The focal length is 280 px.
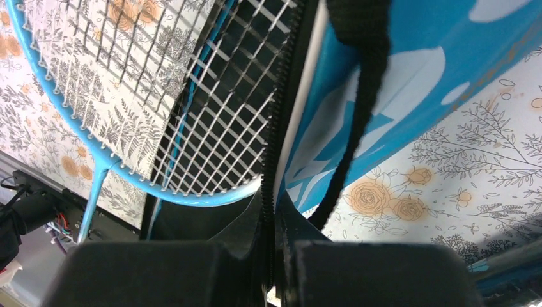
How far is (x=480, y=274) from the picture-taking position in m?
0.253

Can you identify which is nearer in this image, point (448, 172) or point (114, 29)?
point (448, 172)

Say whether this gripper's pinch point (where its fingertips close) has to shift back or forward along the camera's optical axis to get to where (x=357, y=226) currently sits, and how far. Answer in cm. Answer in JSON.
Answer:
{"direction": "forward", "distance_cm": 17.0}

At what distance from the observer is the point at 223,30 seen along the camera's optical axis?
299 mm

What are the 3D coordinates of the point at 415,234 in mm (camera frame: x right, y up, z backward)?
(153, -84, -296)

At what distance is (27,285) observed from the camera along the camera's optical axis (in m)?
0.760

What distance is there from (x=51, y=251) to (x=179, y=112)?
554mm

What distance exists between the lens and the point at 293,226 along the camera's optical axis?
8.8 centimetres

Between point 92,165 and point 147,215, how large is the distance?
129mm

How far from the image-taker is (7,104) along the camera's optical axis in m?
0.491

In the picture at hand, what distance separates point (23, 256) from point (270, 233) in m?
0.916

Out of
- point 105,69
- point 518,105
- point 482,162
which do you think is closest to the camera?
point 518,105

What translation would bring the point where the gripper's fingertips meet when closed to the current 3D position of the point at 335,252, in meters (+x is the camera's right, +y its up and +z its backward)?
(0.008, 0.007, 0.117)

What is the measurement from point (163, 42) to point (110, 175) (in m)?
0.252

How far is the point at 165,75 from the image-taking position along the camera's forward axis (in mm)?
342

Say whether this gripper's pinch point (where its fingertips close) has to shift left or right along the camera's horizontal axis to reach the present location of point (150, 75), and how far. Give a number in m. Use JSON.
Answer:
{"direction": "left", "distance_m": 0.157}

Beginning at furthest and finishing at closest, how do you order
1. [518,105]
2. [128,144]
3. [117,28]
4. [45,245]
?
[45,245], [128,144], [117,28], [518,105]

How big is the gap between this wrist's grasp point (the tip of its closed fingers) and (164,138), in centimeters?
28.0

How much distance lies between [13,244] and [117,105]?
0.315 metres

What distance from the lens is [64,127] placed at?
45.5 centimetres

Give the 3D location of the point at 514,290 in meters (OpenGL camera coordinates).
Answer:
(0.212, -0.117, -0.240)

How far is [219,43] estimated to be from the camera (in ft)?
1.003

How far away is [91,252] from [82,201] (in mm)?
590

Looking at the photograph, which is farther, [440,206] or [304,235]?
[440,206]

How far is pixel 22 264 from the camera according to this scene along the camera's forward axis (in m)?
0.724

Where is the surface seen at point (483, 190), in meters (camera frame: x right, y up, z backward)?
(0.197, -0.032, -0.257)
